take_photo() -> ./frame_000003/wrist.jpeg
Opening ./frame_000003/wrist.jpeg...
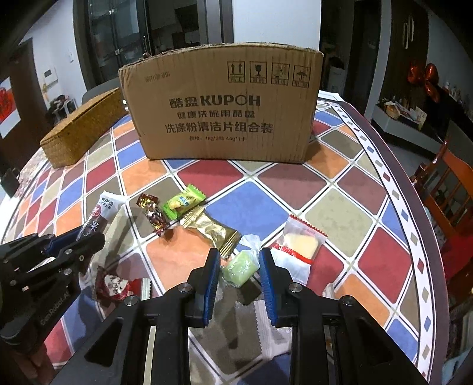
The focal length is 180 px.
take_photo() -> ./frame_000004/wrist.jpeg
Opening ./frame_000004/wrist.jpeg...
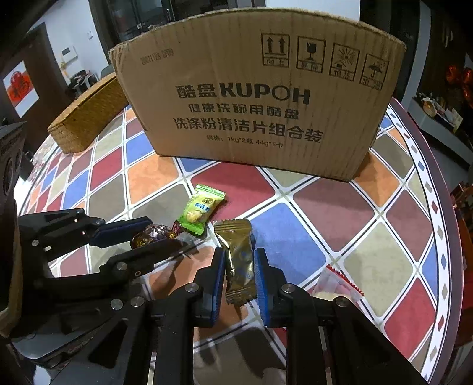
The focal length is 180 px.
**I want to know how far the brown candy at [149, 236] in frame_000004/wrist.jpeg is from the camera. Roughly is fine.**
13 cm.

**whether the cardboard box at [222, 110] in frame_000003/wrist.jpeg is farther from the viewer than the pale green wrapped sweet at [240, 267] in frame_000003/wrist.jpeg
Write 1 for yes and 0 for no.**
1

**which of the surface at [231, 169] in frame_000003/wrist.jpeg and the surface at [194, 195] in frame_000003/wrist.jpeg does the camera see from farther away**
The surface at [231, 169] in frame_000003/wrist.jpeg.

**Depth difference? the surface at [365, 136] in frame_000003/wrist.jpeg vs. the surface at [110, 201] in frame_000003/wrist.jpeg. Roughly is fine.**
13 cm.

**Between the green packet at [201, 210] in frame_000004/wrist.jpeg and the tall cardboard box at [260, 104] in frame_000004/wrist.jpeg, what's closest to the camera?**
The tall cardboard box.

